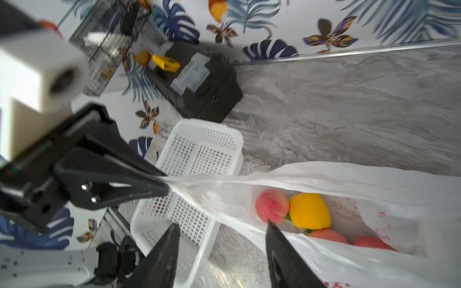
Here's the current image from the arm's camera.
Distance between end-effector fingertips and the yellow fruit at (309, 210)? 28.2 cm
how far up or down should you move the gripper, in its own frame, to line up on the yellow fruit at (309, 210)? down: 16.3 cm
